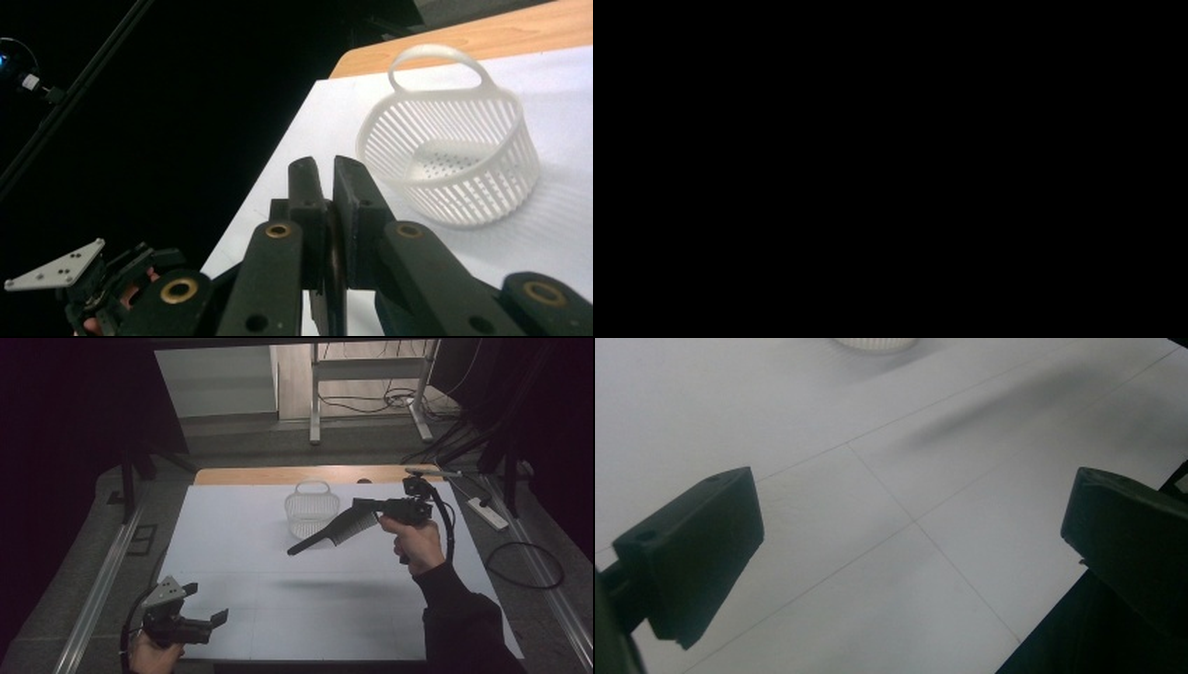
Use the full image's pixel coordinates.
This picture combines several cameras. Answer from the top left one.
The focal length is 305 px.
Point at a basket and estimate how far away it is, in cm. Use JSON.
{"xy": [455, 154], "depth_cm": 32.6}
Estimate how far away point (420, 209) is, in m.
0.294
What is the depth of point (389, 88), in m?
0.469
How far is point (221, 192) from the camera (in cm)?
121.3
